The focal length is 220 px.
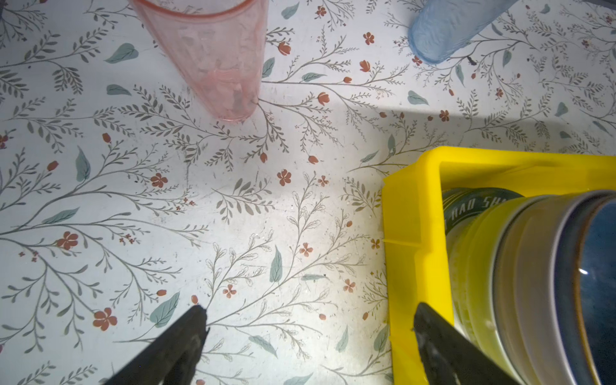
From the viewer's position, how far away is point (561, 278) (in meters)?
0.124

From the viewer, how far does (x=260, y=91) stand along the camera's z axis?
0.253 m

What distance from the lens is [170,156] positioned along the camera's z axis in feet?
0.741

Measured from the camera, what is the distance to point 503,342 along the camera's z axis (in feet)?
0.484

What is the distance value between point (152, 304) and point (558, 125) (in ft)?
1.922

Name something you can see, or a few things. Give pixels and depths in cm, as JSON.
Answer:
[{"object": "lilac bowl", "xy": [540, 283], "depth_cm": 12.8}, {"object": "green bowl", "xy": [480, 266], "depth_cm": 16.8}]

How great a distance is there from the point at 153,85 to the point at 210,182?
11.5 cm

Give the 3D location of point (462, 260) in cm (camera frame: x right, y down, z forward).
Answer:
(13.3, 5.5, 18.7)

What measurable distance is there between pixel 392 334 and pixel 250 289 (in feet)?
0.531

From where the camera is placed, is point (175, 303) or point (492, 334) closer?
point (492, 334)

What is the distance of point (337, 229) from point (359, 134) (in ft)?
0.370

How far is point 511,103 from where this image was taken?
0.324 metres

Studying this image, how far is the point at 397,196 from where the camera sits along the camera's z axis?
0.221m

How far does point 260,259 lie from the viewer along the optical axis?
0.230 meters

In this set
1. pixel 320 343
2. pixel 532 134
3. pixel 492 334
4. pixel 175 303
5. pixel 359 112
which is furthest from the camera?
pixel 532 134

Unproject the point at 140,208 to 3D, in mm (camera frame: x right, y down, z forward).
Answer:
(-167, 14, 215)

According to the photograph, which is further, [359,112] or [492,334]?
[359,112]

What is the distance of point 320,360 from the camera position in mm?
228
